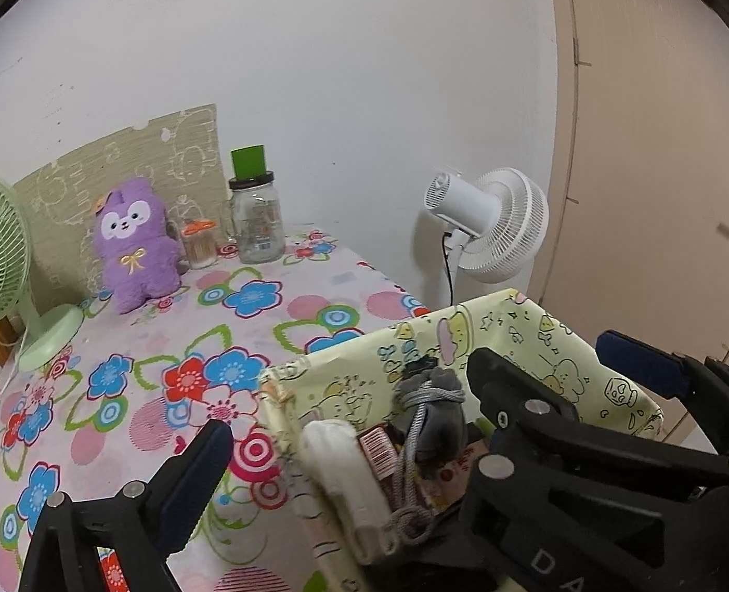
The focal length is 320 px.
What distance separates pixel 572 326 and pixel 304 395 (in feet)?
4.041

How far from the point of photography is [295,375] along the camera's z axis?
16.4 cm

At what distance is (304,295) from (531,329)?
0.283m

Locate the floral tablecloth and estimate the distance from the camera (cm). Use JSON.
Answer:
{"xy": [158, 344], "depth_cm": 33.5}

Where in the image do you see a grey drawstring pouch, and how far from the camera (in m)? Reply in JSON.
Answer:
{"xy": [431, 411], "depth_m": 0.159}

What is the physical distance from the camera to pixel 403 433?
0.577 ft

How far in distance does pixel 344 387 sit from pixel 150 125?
0.559 m

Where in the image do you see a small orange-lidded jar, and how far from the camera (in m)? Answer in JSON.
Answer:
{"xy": [197, 244], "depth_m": 0.484}

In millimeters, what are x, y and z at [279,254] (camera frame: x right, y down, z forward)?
(-139, -70, 513)

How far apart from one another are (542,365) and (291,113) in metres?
0.587

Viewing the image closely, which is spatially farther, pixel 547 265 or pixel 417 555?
pixel 547 265

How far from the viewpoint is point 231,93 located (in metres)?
0.461

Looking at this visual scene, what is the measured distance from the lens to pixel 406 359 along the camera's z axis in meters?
0.198

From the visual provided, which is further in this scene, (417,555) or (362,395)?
(362,395)

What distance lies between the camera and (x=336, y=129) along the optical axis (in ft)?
1.960

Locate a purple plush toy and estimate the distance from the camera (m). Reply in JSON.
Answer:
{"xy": [134, 244], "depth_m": 0.391}

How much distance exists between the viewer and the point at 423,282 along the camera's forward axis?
93.5 cm

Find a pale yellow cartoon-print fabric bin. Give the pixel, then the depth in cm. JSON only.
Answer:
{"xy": [554, 327], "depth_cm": 19.4}

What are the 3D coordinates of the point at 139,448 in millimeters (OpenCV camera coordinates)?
(-203, 130, 210)

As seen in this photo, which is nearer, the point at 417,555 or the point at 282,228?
the point at 417,555

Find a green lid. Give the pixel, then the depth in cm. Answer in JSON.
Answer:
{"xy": [248, 162], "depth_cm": 42.7}

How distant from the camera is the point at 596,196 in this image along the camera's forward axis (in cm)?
82.0

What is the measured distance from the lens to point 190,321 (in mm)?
373
